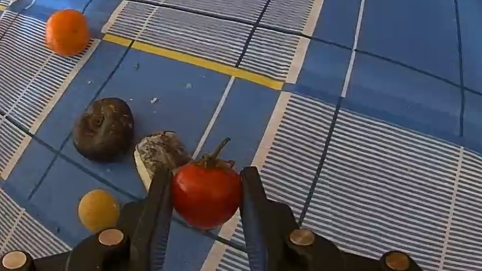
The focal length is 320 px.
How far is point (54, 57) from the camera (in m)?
0.275
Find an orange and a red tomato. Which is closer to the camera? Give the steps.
Orange: at (67, 31), depth ≈ 24.7 cm
Red tomato: at (207, 195), depth ≈ 10.3 cm
Depths: 10.3 < 24.7
Closer to the camera: red tomato
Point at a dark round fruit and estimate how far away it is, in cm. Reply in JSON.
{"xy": [103, 128], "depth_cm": 19.6}
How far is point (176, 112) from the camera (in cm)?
22.0
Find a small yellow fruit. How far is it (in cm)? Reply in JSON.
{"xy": [98, 210], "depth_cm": 16.9}
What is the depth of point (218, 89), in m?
0.223
